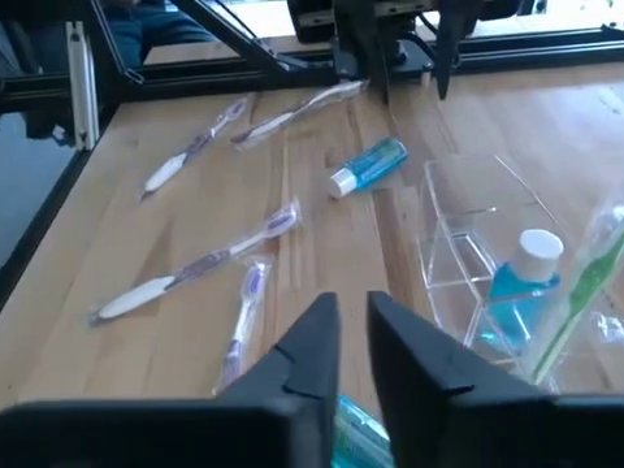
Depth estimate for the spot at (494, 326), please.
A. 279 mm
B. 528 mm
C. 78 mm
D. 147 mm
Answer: A
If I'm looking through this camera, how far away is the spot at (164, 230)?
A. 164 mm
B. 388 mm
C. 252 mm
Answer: B
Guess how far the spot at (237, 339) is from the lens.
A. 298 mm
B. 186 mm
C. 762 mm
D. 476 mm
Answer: A
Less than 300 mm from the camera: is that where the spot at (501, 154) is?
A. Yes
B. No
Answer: B
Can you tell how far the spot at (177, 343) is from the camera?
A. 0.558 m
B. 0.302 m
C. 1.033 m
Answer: B
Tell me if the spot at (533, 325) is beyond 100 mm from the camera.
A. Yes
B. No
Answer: A
